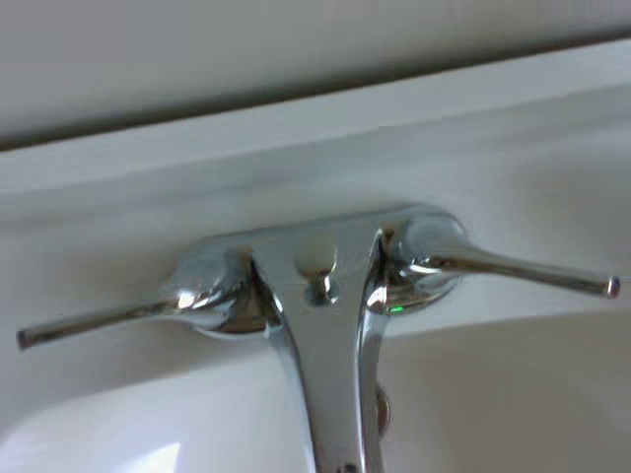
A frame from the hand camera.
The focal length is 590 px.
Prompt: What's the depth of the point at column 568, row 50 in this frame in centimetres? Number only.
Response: 24.4

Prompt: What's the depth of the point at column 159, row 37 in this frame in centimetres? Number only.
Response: 24.9

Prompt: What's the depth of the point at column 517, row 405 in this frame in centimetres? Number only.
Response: 29.5

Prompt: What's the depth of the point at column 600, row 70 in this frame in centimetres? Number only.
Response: 24.2

